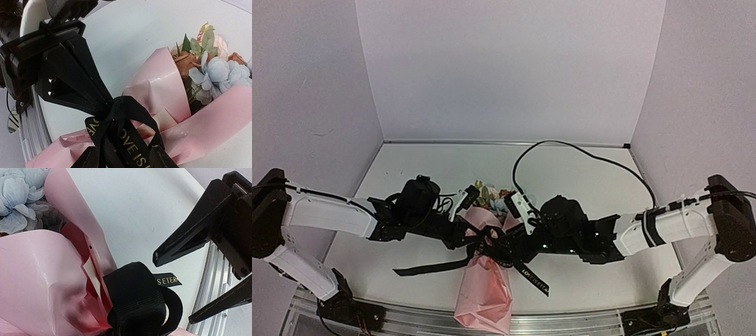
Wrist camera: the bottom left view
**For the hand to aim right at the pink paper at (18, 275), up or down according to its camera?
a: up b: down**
a

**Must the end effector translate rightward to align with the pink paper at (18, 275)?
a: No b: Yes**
a

